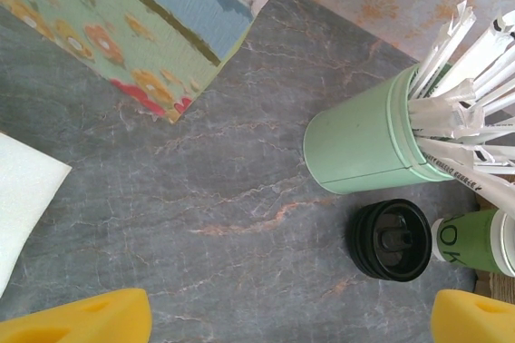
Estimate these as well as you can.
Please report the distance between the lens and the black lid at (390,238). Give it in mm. It's roughly 403 mm from the lens.
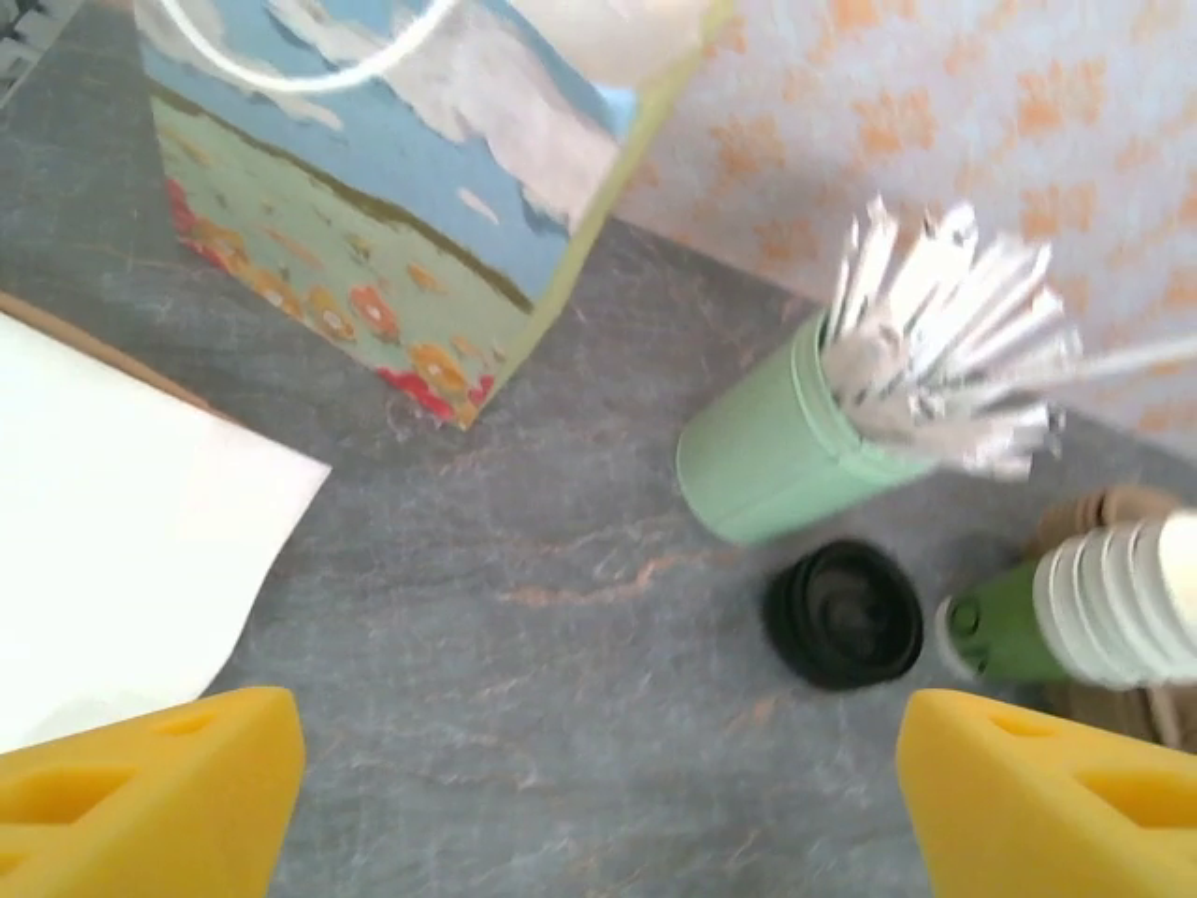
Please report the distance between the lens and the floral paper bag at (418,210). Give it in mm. It's roughly 331 mm from the lens.
